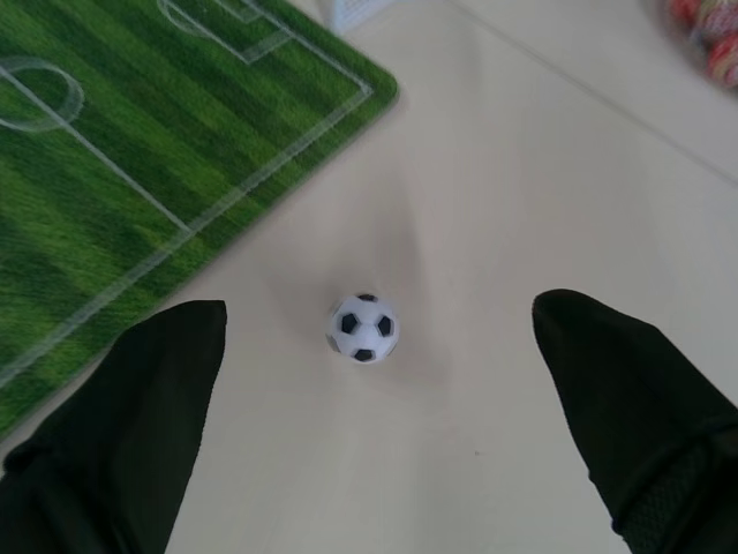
From where this photo was taken, how far away is the soccer ball? Answer 'missing' if you can't see it. 13.5 centimetres
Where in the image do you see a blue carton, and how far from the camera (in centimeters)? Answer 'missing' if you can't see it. missing
